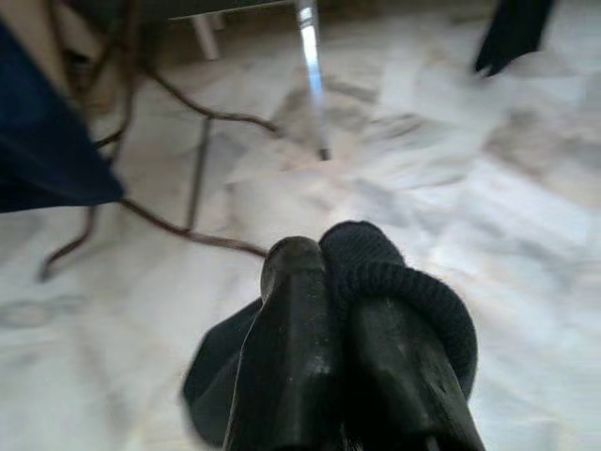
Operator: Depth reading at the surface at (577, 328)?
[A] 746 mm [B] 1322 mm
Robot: [A]
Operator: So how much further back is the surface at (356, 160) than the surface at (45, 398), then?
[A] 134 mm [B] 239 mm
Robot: [B]
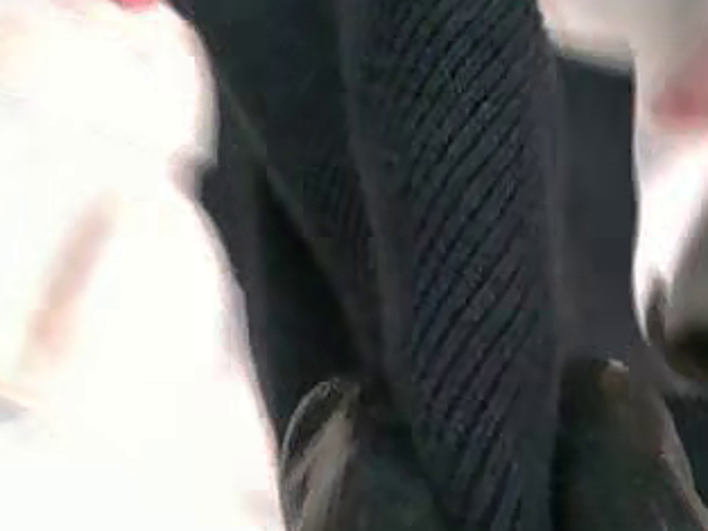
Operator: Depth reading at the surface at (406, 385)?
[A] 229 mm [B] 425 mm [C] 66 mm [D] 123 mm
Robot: [C]
